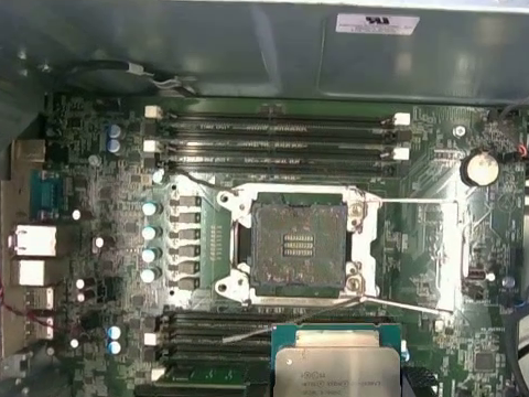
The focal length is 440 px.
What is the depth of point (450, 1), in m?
0.127
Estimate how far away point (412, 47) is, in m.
0.188
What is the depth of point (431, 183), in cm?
27.8
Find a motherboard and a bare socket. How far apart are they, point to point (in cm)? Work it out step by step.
Motherboard: pixel (445, 167), depth: about 27.8 cm
Bare socket: pixel (297, 245), depth: about 27.5 cm
Offset in the image plane: about 10.7 cm
Depth offset = 27.8 - 27.5 = 0.3 cm
Total distance = sqrt(offset in the image plane^2 + depth offset^2) = sqrt(10.7^2 + 0.3^2) = 10.7 cm
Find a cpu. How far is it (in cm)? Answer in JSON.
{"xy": [335, 394], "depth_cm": 14.4}
